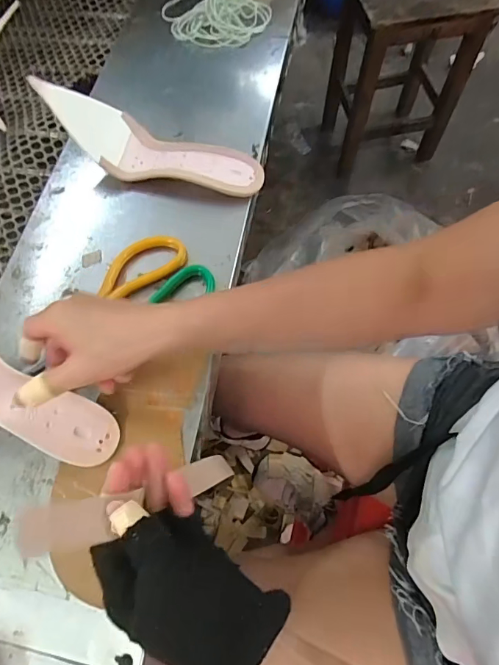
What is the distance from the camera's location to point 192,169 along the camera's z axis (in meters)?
0.457

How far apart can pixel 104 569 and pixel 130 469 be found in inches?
2.19

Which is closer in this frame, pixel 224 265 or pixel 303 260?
pixel 224 265

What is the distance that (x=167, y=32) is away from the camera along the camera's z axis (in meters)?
0.593

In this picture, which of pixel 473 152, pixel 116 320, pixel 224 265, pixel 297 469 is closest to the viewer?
pixel 116 320

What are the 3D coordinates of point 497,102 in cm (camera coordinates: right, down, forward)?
(86.6, -80.0, 155.2)

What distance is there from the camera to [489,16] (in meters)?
1.086

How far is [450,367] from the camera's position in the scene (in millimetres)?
498

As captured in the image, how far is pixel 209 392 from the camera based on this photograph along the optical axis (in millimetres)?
369

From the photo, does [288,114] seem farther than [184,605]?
Yes

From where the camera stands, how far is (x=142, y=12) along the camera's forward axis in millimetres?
639

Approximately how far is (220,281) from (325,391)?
0.197 m

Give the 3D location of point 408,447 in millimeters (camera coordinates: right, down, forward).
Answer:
(171, 126, 458)

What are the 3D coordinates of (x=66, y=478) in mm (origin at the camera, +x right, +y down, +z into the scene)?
(-151, 121, 337)

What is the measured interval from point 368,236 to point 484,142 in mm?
675

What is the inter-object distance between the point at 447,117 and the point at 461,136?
15.3cm

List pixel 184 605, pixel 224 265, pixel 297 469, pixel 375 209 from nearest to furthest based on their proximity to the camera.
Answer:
pixel 184 605, pixel 224 265, pixel 297 469, pixel 375 209

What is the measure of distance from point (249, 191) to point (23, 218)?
0.259 m

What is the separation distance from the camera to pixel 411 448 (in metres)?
0.455

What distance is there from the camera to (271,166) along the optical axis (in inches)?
56.65

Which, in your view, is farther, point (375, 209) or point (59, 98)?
point (375, 209)

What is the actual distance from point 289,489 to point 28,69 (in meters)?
0.773

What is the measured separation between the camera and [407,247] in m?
0.315
